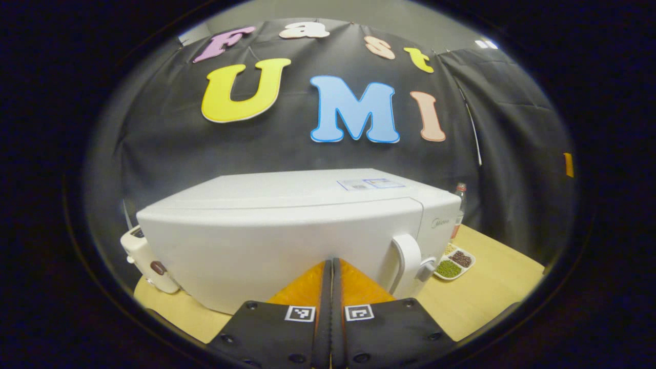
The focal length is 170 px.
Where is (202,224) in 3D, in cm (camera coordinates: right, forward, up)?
(-11.5, 11.3, -3.9)

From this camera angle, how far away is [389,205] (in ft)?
0.509

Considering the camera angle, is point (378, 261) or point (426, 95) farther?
point (426, 95)

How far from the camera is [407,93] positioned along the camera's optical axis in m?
0.609

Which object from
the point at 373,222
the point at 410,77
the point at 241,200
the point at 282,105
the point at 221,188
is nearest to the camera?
the point at 373,222

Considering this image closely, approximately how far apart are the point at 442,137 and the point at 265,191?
87.8cm

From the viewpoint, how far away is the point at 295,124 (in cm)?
52.7

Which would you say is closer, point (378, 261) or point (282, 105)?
point (378, 261)

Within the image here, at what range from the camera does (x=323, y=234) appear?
13.5 centimetres

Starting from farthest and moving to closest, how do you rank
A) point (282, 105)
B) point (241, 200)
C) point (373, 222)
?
point (282, 105) → point (241, 200) → point (373, 222)

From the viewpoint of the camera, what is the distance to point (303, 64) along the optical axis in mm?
488

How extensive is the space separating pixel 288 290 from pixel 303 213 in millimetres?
73

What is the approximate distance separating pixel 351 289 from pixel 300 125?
55.9 centimetres

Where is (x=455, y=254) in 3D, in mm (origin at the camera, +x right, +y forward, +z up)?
(387, 347, -234)

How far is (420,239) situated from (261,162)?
519 millimetres

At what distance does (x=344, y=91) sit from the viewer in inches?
21.43

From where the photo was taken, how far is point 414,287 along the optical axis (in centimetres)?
19.5

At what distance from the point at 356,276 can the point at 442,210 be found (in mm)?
134

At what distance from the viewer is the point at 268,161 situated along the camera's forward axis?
1.727 feet

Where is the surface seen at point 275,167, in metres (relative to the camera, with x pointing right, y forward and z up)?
(-0.181, 0.538, 0.077)

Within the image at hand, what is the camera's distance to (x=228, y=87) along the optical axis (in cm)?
42.7

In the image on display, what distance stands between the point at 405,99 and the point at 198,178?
37.62 inches

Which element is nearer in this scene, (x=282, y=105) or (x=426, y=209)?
(x=426, y=209)
